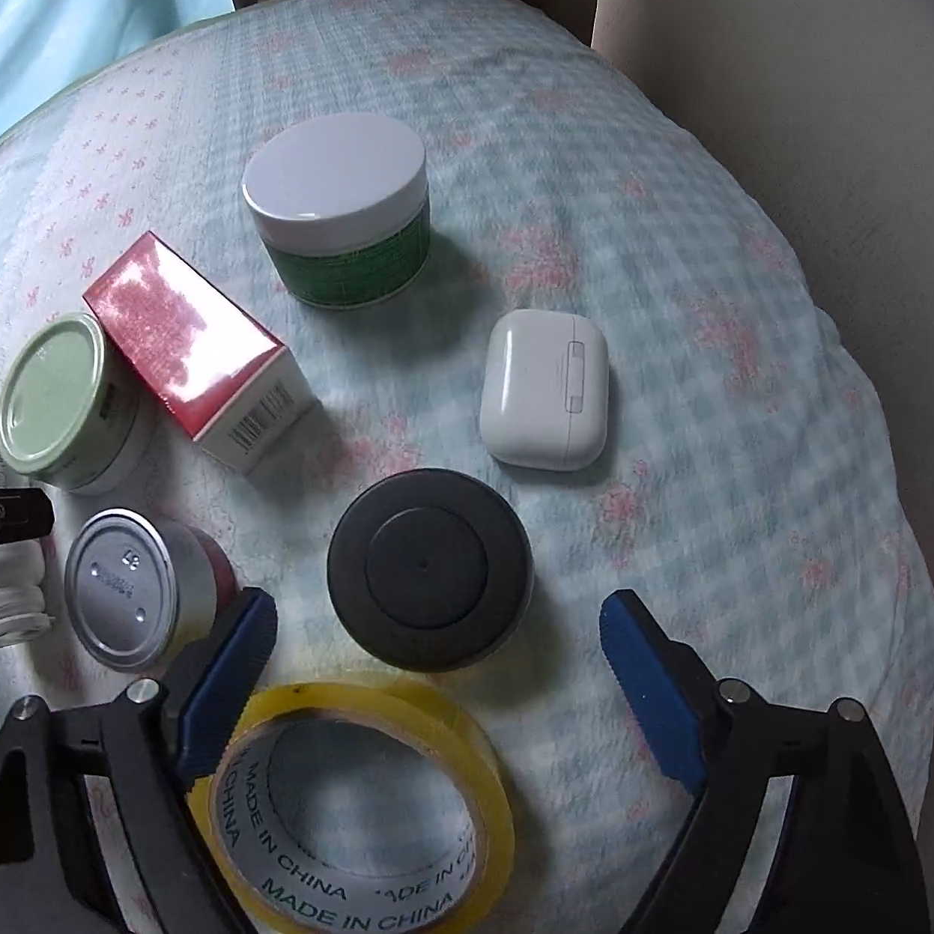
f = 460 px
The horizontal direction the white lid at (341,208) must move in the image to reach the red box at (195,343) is left.
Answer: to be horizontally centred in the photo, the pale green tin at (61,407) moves right.
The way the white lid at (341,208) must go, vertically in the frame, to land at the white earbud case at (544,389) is down.
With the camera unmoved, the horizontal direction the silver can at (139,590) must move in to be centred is right.
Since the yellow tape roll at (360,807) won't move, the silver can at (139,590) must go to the right in the image to meet it.
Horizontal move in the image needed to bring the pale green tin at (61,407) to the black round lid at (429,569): right.
